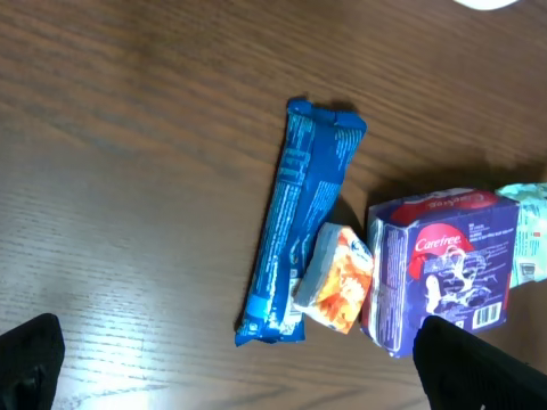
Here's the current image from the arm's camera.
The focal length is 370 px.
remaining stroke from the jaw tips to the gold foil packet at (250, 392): No gold foil packet in view
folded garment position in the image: Not visible
purple pack in frame: 1
end effector tip to the orange packet at (336, 281) distance: 195 mm
